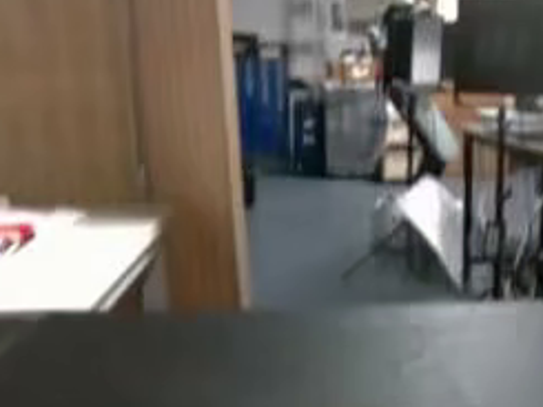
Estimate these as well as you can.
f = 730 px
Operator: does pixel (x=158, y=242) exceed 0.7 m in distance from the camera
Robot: Yes
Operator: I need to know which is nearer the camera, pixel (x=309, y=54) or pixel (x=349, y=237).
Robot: Pixel (x=349, y=237)
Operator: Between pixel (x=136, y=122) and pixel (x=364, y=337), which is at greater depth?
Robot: Pixel (x=136, y=122)
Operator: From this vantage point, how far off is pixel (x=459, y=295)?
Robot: 3.23 m
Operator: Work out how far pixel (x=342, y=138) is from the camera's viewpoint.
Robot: 6.52 m
